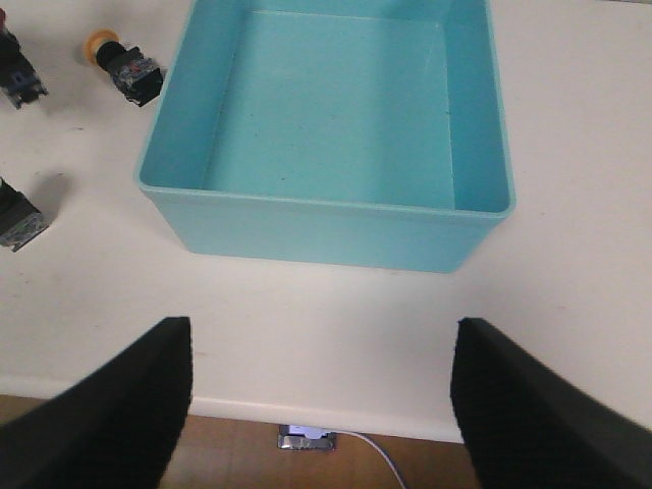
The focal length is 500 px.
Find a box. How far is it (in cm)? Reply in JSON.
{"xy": [329, 131], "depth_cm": 46.1}
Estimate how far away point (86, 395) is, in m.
0.079
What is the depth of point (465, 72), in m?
0.439
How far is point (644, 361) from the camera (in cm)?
37.9
